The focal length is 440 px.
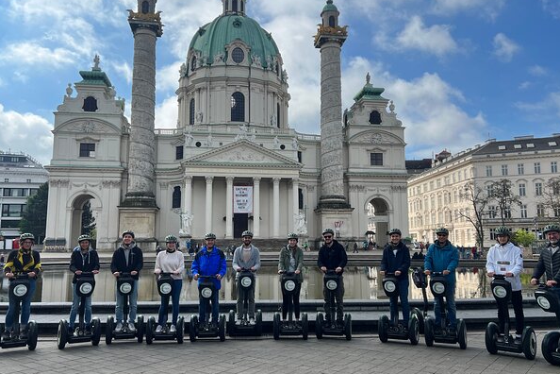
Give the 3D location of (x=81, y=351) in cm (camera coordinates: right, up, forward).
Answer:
(-344, -285, 764)

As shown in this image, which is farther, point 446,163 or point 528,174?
point 446,163

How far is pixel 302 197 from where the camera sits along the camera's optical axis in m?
51.2

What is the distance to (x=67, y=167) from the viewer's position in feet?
150

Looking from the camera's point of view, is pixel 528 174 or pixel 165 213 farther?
pixel 528 174

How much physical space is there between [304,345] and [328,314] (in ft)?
2.94

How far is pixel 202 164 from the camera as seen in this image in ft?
146

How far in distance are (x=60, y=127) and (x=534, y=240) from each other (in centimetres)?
5081

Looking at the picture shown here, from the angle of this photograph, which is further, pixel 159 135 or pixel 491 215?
pixel 491 215

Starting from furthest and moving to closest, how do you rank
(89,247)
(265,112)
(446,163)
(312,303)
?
(446,163) > (265,112) > (312,303) > (89,247)

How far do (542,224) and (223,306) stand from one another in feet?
188

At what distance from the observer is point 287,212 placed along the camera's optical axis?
157 ft

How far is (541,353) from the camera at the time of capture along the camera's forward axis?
727cm

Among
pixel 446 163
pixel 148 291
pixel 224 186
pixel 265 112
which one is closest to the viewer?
pixel 148 291

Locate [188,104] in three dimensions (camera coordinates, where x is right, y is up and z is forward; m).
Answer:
(-12.20, 10.97, 58.10)

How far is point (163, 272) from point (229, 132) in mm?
42448

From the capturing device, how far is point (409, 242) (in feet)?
152

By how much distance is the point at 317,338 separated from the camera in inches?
342

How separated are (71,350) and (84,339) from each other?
0.34 m

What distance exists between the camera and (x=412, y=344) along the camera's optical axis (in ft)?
26.3

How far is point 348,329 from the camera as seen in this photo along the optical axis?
8.51 m

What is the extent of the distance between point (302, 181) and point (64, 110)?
27.0 m

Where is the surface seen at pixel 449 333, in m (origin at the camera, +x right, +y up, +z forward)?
(2.99, -2.59, 7.74)
